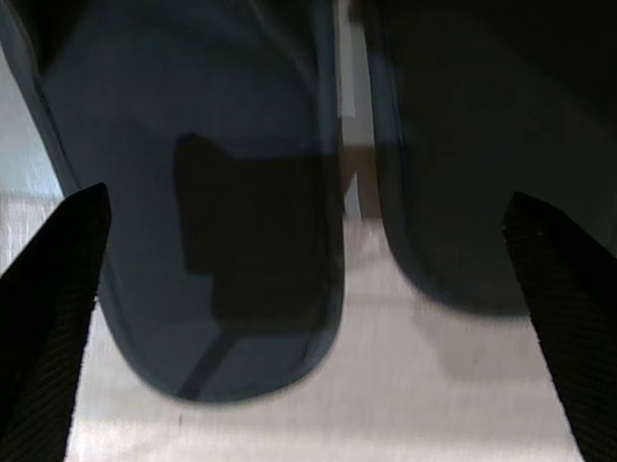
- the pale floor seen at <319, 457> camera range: 0.284 metres
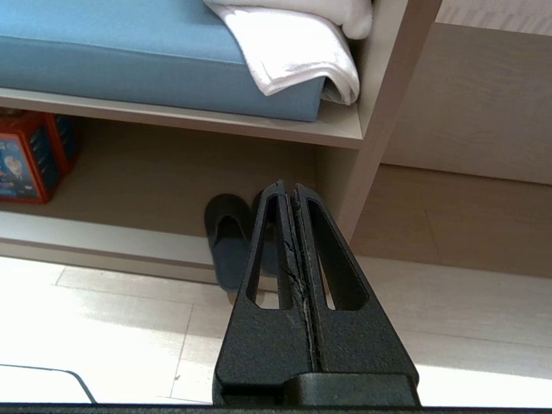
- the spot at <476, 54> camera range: 0.941 metres
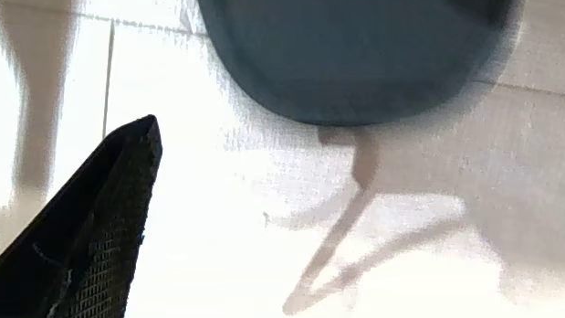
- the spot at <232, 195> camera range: 0.233 metres
